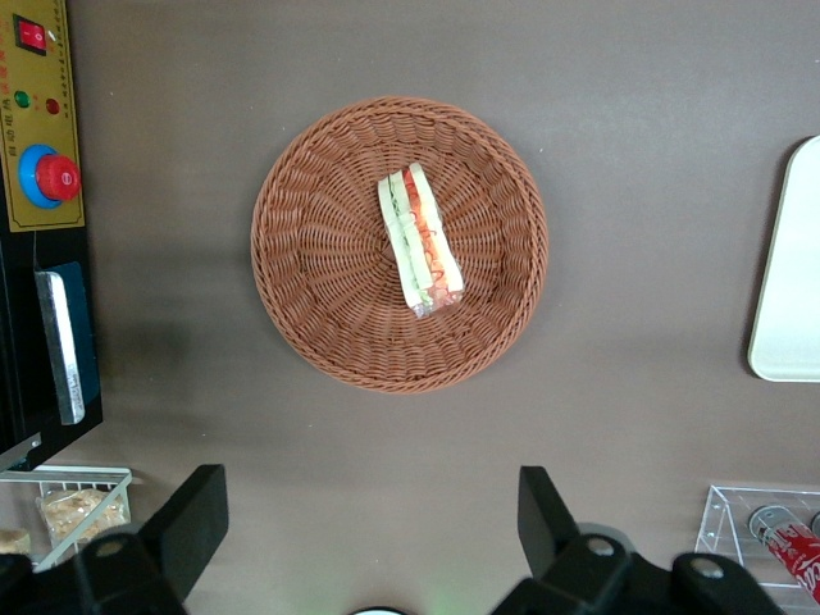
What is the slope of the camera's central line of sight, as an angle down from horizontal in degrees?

75

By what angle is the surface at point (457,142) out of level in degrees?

61

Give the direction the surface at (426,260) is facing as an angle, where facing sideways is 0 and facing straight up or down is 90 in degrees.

48

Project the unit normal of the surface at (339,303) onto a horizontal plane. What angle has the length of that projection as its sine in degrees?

2

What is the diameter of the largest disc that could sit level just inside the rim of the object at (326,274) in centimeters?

26.8

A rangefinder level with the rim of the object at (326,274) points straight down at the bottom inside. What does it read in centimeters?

4.3

